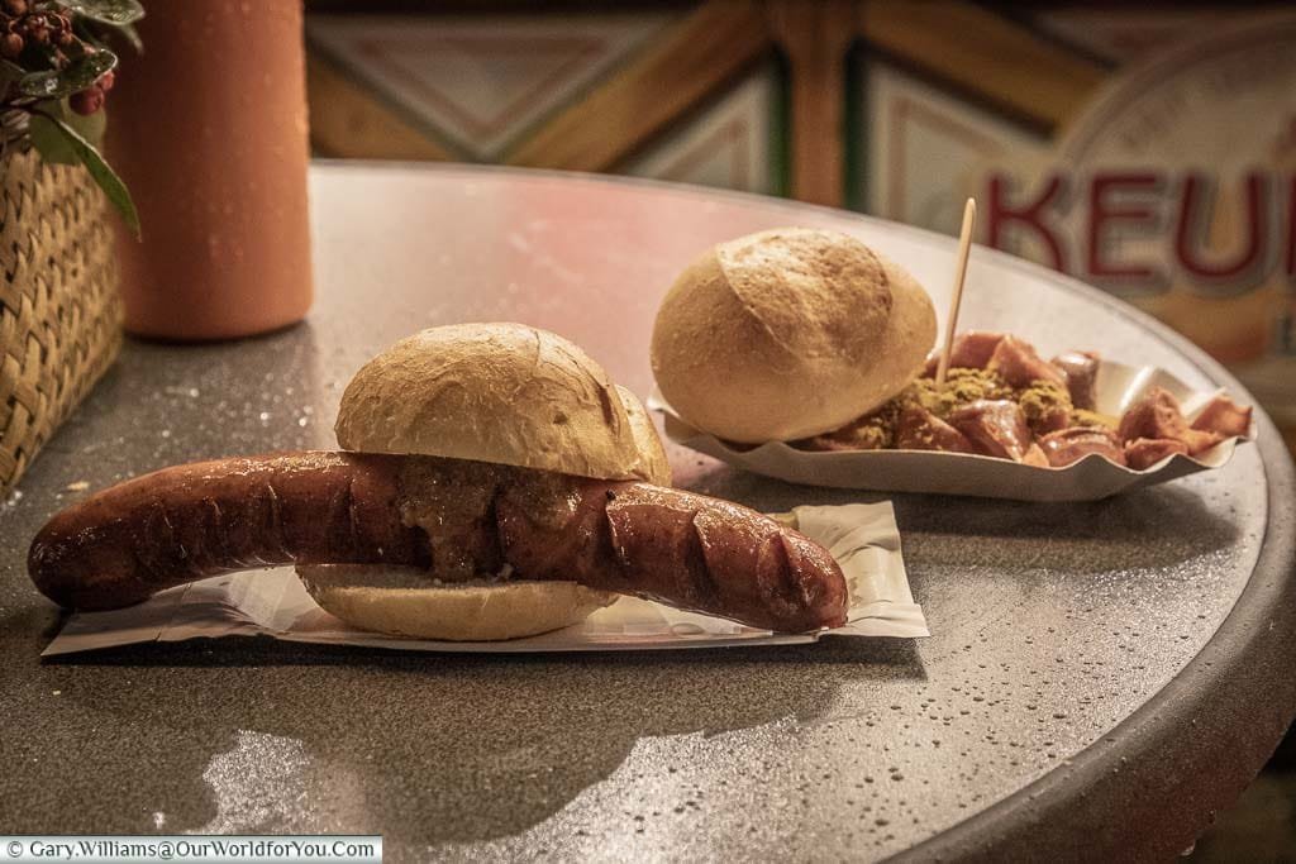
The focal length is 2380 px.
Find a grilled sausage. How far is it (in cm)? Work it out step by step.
Position in the image: (436, 536)
Endpoints: (60, 518), (838, 569)
Size in the image = sqrt((838 - 60)^2 + (569 - 518)^2) = 780 px
Physical size: about 19.0 cm
Distance = focal length * physical size / size in the image = 2380 * 19.0 / 780 = 58.0 cm
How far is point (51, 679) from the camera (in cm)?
57.6
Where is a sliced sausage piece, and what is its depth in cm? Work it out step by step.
Position in the image: (994, 428)
Endpoints: (953, 411), (1037, 461)
Size in the image = sqrt((1037 - 953)^2 + (461 - 411)^2) = 98 px
Physical size: about 2.7 cm
Distance = focal length * physical size / size in the image = 2380 * 2.7 / 98 = 65.6 cm
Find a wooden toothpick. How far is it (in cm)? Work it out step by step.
Position in the image: (957, 289)
Endpoints: (938, 385), (972, 199)
Size in the image = sqrt((972 - 938)^2 + (385 - 199)^2) = 189 px
Physical size: about 5.6 cm
Distance = focal length * physical size / size in the image = 2380 * 5.6 / 189 = 70.5 cm
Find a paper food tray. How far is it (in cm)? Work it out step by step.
Position in the image: (600, 631)
Endpoints: (49, 644), (905, 586)
Size in the image = sqrt((905 - 49)^2 + (644 - 586)^2) = 858 px
Physical size: about 21.4 cm
Distance = focal length * physical size / size in the image = 2380 * 21.4 / 858 = 59.4 cm
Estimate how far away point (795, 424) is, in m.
0.665
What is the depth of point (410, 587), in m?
0.581
